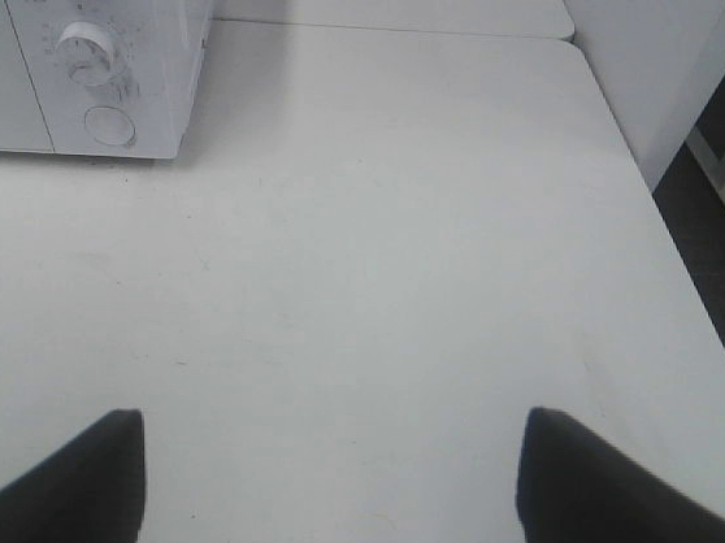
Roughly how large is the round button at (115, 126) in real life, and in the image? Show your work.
Actual size ~ 3.6 cm
Endpoints: (86, 126), (134, 126)
Size in pixels = 134 - 86 = 48 px
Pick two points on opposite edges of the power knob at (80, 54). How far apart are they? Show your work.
Actual size ~ 3.7 cm
Endpoints: (58, 58), (117, 48)
Size in pixels = sqrt((117 - 58)**2 + (58 - 48)**2) = 60 px
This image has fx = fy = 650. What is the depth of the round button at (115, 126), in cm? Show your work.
Distance = focal length * actual size / size in pixels = 650 * 3.6 / 48 = 48.8 cm
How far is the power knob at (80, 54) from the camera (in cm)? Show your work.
Distance = focal length * actual size / size in pixels = 650 * 3.7 / 60 = 40.1 cm
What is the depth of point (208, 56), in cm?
63.1
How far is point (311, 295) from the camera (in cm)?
45.3
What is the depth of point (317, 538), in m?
0.350
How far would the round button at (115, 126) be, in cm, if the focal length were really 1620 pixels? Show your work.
Distance = focal length * actual size / size in pixels = 1620 * 3.6 / 48 = 121.5 cm
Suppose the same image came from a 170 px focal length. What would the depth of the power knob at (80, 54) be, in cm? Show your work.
Distance = focal length * actual size / size in pixels = 170 * 3.7 / 60 = 10.5 cm
